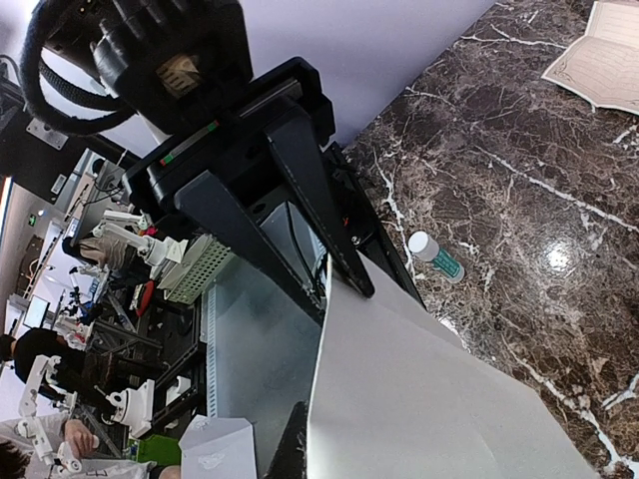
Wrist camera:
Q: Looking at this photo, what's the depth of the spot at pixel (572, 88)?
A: 316 mm
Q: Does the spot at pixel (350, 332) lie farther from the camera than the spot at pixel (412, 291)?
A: no
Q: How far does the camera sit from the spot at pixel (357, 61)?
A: 603 mm
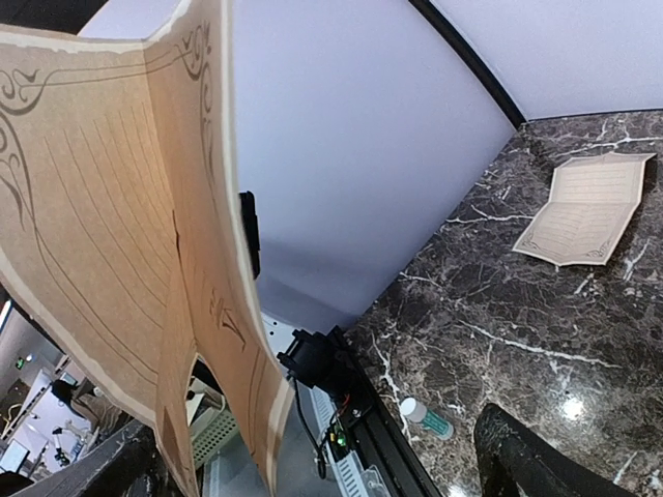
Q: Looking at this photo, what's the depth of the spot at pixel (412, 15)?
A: 722 mm
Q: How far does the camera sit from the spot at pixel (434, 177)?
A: 803 mm
